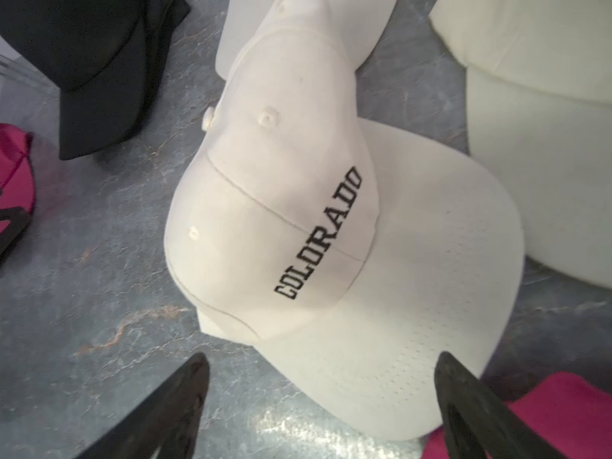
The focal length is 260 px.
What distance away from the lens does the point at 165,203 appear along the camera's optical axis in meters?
0.279

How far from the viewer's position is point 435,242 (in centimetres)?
15.8

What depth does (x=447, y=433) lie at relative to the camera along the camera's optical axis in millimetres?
85

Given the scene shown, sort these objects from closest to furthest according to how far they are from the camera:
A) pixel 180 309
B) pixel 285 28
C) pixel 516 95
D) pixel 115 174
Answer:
1. pixel 285 28
2. pixel 516 95
3. pixel 180 309
4. pixel 115 174

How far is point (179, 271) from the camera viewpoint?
0.149 metres

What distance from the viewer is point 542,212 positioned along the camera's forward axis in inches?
5.32

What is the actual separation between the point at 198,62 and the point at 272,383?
310mm

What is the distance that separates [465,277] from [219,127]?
0.154 metres

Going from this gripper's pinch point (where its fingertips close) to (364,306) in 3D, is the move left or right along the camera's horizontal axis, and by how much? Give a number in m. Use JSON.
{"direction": "right", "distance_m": 0.034}

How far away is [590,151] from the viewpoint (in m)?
0.128

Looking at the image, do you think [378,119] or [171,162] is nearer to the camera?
[378,119]

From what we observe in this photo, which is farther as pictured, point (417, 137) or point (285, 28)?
point (417, 137)

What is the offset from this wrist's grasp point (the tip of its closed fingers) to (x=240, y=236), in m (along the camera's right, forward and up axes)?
(-0.038, 0.033, 0.046)

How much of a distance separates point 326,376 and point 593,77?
227 millimetres

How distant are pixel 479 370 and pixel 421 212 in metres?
0.089

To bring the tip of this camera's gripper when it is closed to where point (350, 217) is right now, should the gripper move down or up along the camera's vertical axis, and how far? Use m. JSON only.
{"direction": "up", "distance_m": 0.055}

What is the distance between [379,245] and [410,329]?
0.052m

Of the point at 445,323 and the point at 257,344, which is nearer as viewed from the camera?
the point at 445,323

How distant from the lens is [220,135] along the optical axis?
0.119 metres

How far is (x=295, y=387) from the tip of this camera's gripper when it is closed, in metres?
0.106

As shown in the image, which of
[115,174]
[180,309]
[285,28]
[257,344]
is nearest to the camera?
[285,28]

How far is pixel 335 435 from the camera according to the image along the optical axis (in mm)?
169

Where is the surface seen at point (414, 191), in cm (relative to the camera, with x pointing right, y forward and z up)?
(7.3, 16.8, 2.4)

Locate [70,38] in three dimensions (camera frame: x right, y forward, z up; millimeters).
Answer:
(-243, 274, 184)

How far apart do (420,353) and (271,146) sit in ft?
0.457

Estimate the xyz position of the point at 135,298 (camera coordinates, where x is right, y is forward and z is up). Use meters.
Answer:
(-0.175, 0.278, -0.066)

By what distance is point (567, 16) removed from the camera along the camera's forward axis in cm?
13.8
